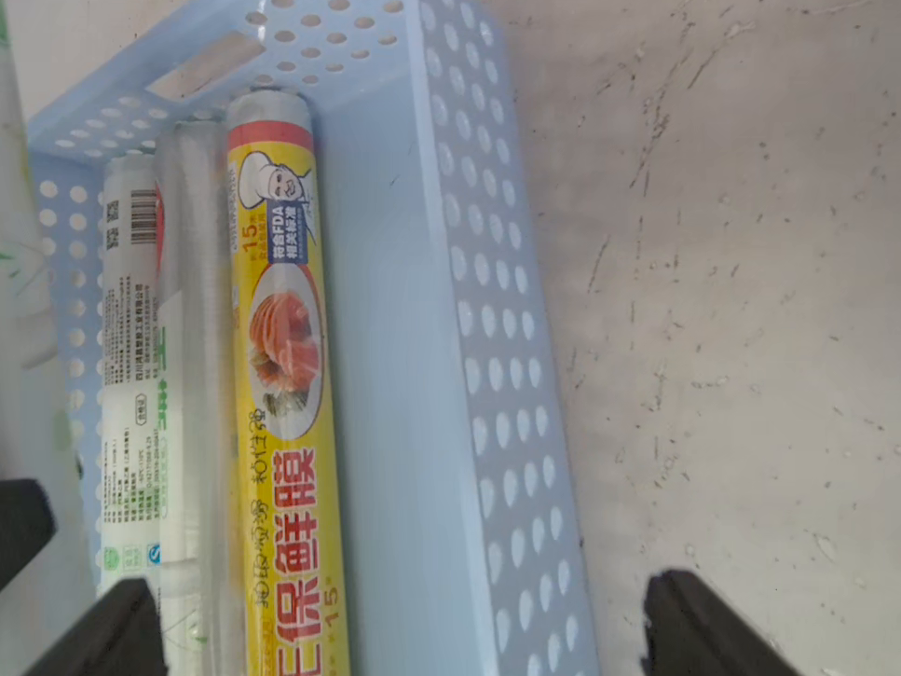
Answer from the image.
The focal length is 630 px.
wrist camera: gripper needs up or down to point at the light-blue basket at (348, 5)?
up
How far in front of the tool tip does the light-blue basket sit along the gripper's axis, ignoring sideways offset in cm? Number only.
19.1
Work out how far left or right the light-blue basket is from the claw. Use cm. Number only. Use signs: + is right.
-2.1
